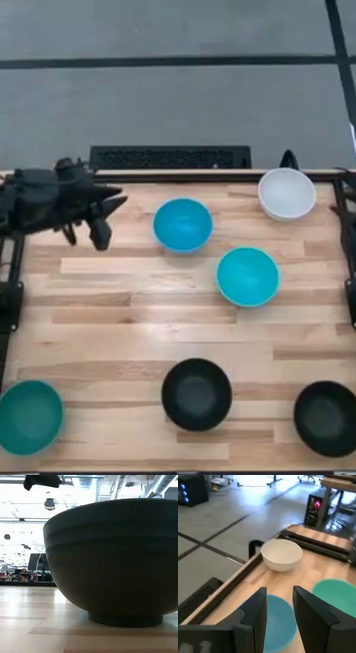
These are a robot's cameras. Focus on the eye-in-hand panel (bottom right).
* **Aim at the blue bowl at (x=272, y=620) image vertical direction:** down
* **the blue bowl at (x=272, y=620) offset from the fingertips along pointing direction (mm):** 253
